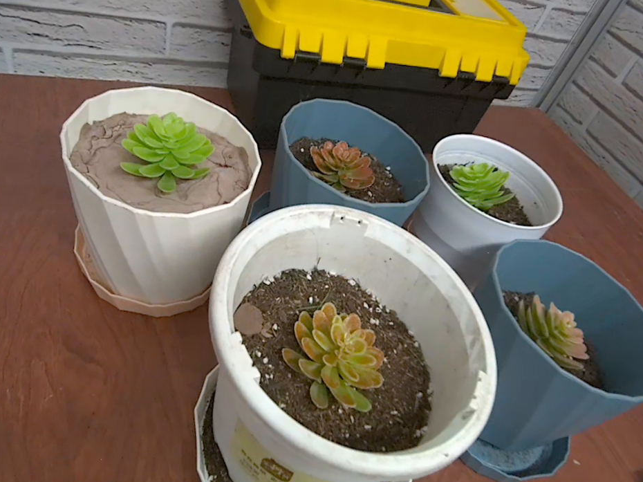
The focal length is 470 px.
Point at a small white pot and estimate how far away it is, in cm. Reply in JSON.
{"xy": [301, 232], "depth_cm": 30.9}
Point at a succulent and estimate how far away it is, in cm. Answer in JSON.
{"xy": [342, 362], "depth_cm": 27.2}
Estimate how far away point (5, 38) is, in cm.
55.1
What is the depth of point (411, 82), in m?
0.560
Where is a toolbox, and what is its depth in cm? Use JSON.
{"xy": [397, 39], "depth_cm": 51.3}
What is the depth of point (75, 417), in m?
0.322
